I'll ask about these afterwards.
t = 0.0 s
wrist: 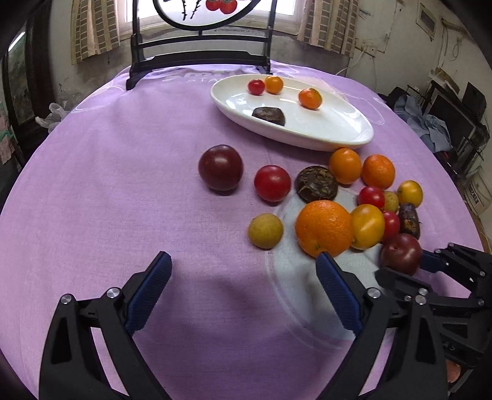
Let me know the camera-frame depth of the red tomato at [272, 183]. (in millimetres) Approximately 151 mm.
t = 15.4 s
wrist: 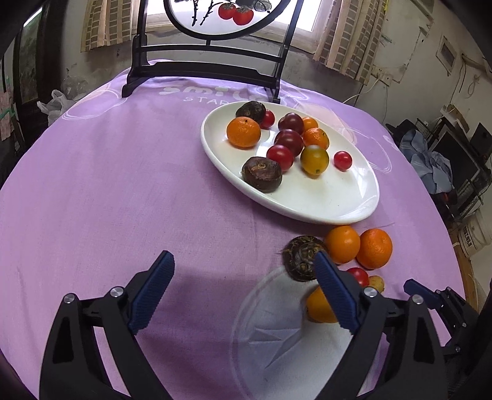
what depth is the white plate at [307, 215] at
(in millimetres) Approximately 152 mm.
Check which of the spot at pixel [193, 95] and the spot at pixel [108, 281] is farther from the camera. The spot at pixel [193, 95].
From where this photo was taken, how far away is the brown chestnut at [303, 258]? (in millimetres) Approximately 148 mm.
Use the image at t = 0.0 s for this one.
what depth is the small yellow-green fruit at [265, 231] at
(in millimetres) Approximately 126 mm.
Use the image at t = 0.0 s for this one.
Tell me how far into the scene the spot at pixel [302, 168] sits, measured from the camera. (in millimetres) Approximately 197 mm.
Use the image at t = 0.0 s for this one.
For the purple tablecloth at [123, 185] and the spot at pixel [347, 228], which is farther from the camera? The purple tablecloth at [123, 185].
